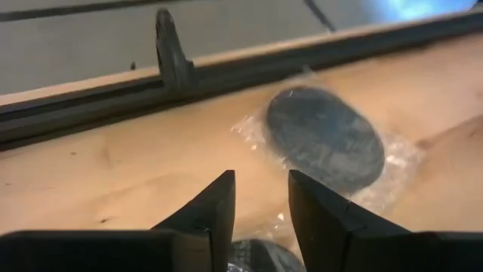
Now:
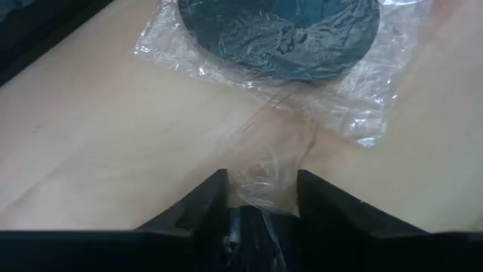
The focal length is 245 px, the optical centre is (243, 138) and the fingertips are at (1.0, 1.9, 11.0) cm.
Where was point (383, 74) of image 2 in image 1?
[380, 200]
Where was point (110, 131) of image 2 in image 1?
[198, 171]
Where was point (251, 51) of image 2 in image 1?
[302, 156]
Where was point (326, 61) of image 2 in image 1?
[347, 179]
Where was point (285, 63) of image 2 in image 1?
[321, 170]
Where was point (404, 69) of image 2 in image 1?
[394, 202]
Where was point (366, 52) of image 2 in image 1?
[372, 182]
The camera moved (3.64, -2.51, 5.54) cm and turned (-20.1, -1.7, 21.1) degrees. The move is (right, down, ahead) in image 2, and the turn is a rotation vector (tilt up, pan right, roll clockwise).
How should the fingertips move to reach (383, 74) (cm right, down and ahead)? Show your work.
Match in image 1: (380, 200)
Lens distortion: small
Corrected for the turn = (380, 200) rotated by (20.1, 1.7, -21.1) degrees = (389, 59)
Disparity in y = 59 − 74 = -15 px
Pixels from centre = 59 − 138 = -79 px
Depth = (focal length × move down − pixels from centre × move ahead) / disparity = (245 × (-2.51) − (-79) × 5.54) / (-15) = (-614.95 − (-437.66)) / (-15) = -177.29 / (-15) = 11.8 cm
Right of the camera = (x − centre x) × depth / focal length = (383 − 243) × 11.8 / 245 = 6.7 cm
Down from the camera = (y − centre y) × depth / focal length = (74 − 138) × 11.8 / 245 = -3.1 cm
Offset = (right, down, depth) − fingertips = (6.7, -3.1, 11.8) − (1.0, 1.9, 11.0) = (5.7, -5.0, 0.8) cm
If I closed now, would that point be between the fingertips? no
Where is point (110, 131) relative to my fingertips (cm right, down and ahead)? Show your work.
Match in image 1: (198, 171)
Lens distortion: small
Corrected for the turn = (198, 171) rotated by (20.1, 1.7, -21.1) degrees = (204, 99)
Disparity in x = 204 − 110 = 94 px
Pixels from centre = 204 − 243 = -39 px
Depth = (focal length × move right − pixels from centre × move ahead) / disparity = (245 × 3.64 − (-39) × 5.54) / 94 = (891.8 − (-216.06)) / 94 = 1107.86 / 94 = 11.8 cm
Right of the camera = (x − centre x) × depth / focal length = (110 − 243) × 11.8 / 245 = -6.4 cm
Down from the camera = (y − centre y) × depth / focal length = (131 − 138) × 11.8 / 245 = -0.3 cm
Offset = (right, down, depth) − fingertips = (-6.4, -0.3, 11.8) − (1.0, 1.9, 11.0) = (-7.4, -2.2, 0.8) cm
If I closed now, would that point be between the fingertips? no
